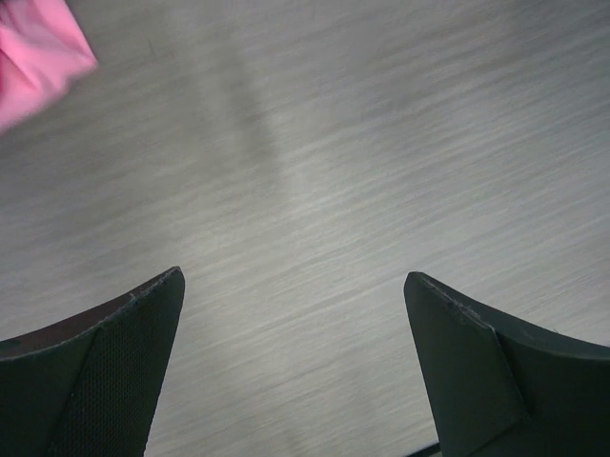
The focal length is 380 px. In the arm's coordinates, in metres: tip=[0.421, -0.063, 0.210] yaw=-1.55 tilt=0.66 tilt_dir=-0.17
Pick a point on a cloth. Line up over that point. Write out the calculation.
Cloth: pixel (45, 51)
Going straight down, the gripper lands at: (268, 202)
Gap right in the picture ≈ -0.151 m
Gap up in the picture ≈ 0.113 m
Picture right, in the arm's axes = (cos(yaw), sin(yaw)) = (cos(-1.55), sin(-1.55)) = (0.021, -1.000)
Picture up, in the arm's axes = (-sin(yaw), cos(yaw)) = (1.000, 0.021)
Move = gap right * picture right + gap up * picture up = -0.151 * (0.021, -1.000) + 0.113 * (1.000, 0.021) = (0.110, 0.153) m
New position = tip + move = (0.421, -0.063) + (0.110, 0.153) = (0.531, 0.090) m
Distance to move = sqrt(0.110^2 + 0.153^2) = 0.188 m
Already lined up (within 0.02 m)? 0.188 >= 0.02, so no
